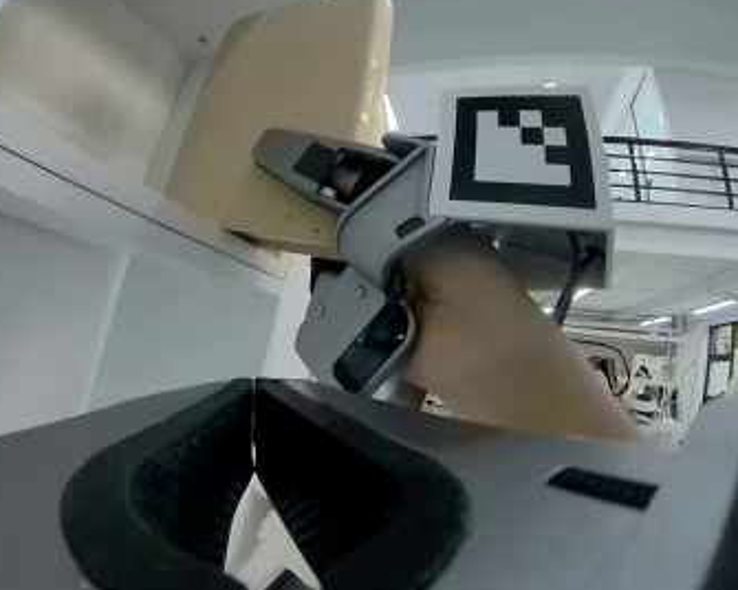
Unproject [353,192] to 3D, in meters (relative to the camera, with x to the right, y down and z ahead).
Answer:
(-0.006, -0.049, 0.157)

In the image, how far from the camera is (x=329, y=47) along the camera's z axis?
201 millimetres

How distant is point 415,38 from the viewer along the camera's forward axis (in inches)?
145.01

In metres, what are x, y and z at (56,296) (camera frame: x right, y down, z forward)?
(-0.341, 0.021, 0.269)

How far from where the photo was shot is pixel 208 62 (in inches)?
14.01

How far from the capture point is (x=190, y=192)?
0.22 m

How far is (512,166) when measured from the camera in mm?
118

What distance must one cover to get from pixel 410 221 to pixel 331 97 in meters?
0.13

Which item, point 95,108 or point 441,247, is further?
point 95,108

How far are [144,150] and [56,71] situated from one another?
6.04 inches

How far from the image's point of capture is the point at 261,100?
20.9 cm

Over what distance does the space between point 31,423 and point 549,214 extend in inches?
19.82

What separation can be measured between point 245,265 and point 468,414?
16.8 cm

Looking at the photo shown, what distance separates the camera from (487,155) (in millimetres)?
120

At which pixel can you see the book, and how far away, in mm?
(283, 119), 201 mm

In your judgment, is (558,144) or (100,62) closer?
(558,144)

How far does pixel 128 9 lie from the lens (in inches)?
9.51
